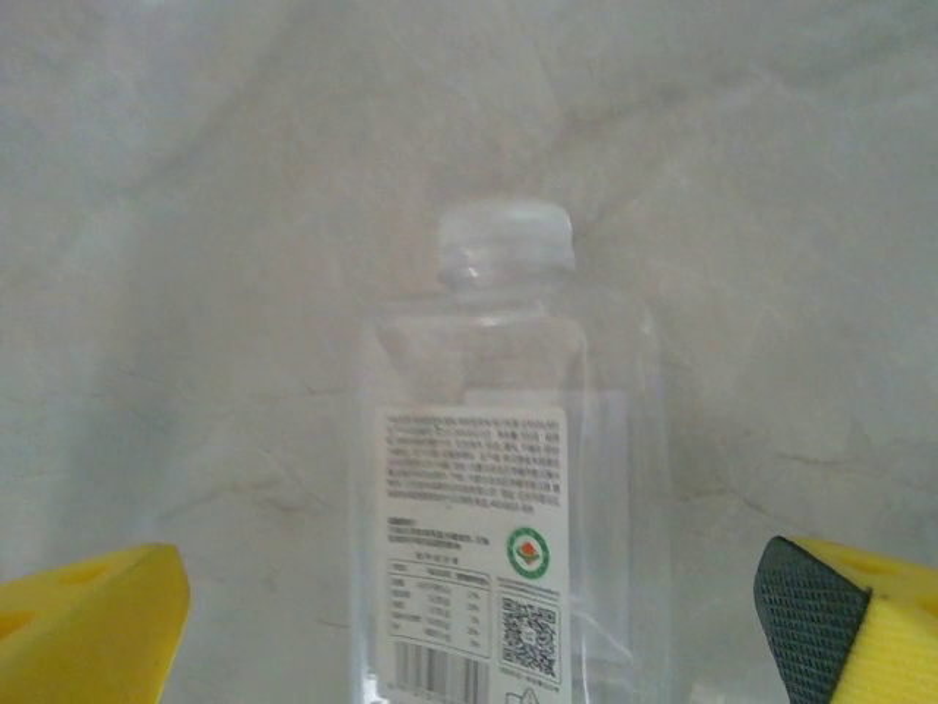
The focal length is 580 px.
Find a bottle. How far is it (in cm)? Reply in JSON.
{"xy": [513, 565], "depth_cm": 14.4}
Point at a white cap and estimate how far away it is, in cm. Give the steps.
Location: (487, 233)
Edge pixels: (504, 200), (507, 262)
Apparent span = sqrt((507 - 504)**2 + (262 - 200)**2) = 62 px
True span ~ 2.2 cm
Depth = focal length * true span / apparent span = 580 * 2.2 / 62 = 20.6 cm
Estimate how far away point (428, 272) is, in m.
0.22
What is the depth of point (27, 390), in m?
0.40
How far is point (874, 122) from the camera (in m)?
0.15
